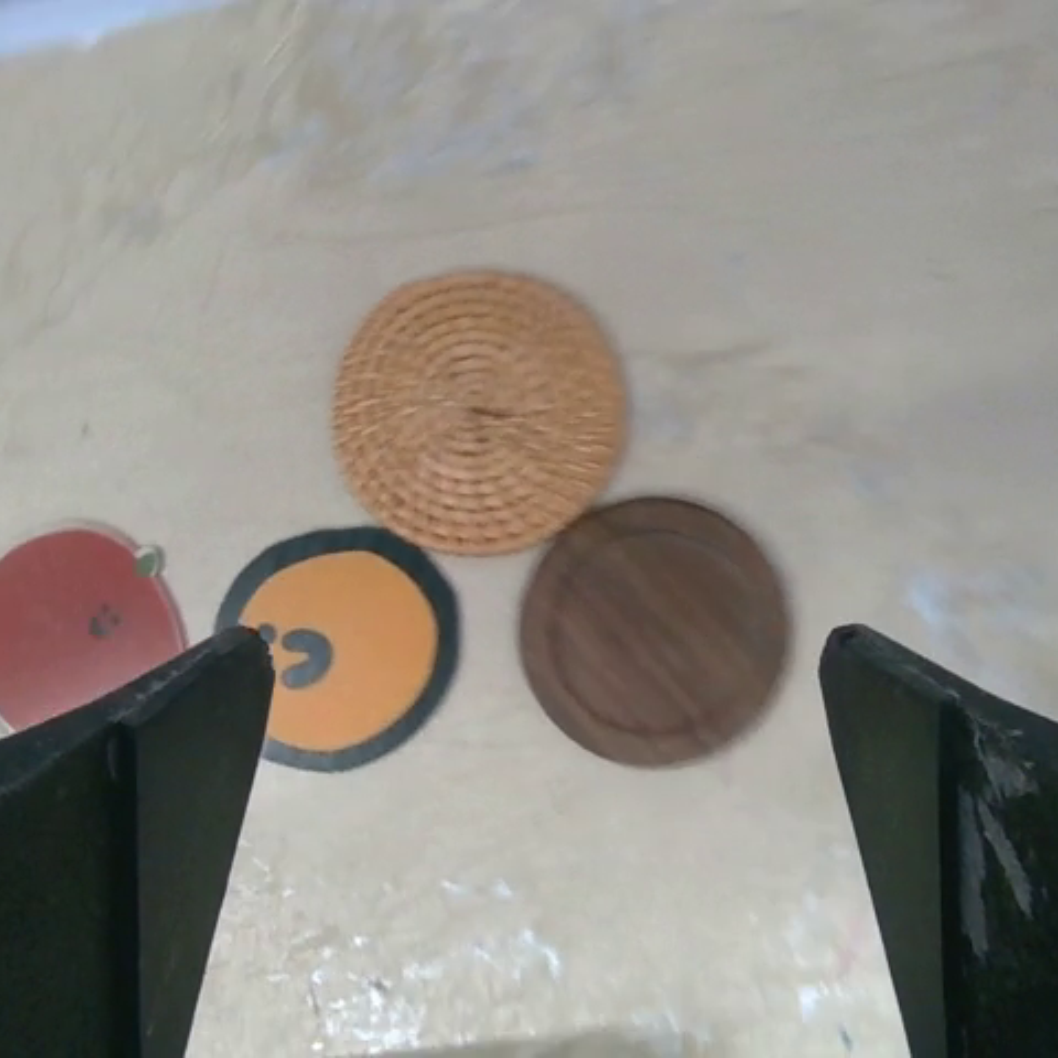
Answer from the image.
Looking at the picture, what's the actual width of the dark brown coaster at (x=657, y=618)?
8.8 cm.
How much is the width of the tan woven coaster at (x=481, y=402)?
10.0 cm.
If you stretched a string from the tan woven coaster at (x=481, y=402) straight to the dark brown coaster at (x=657, y=618), how long would it be?
9.4 cm.
the depth at the tan woven coaster at (x=481, y=402)?
32.6 cm.
